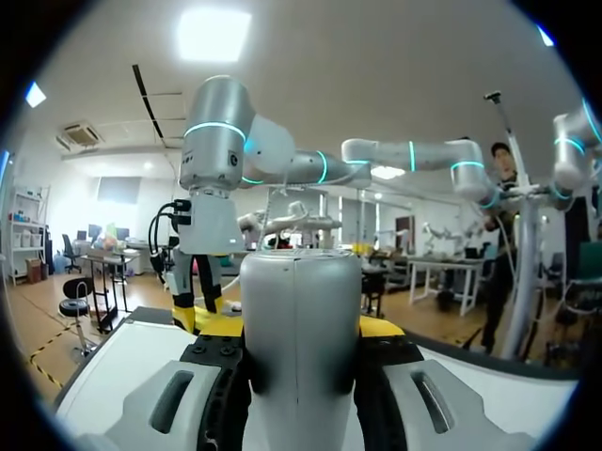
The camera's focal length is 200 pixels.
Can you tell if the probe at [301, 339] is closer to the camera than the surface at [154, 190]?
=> Yes
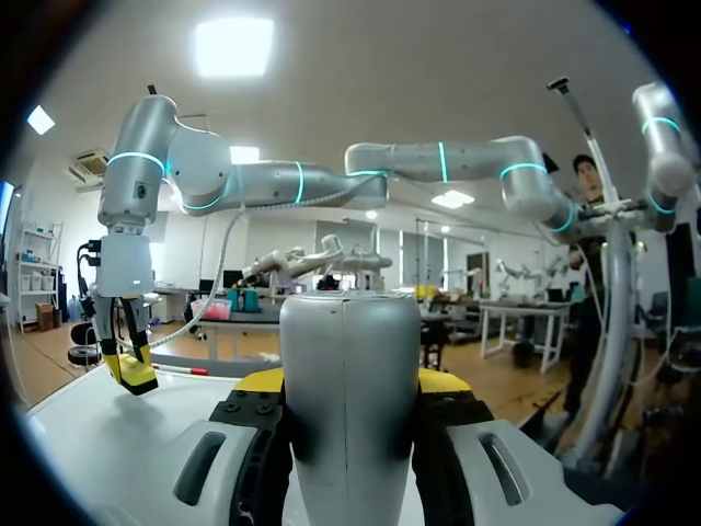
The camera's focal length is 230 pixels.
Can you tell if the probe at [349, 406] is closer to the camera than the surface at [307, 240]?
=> Yes
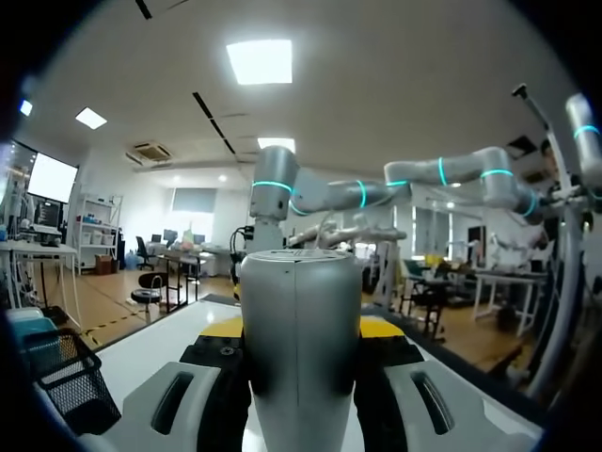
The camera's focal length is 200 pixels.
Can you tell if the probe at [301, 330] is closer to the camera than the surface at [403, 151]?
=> Yes
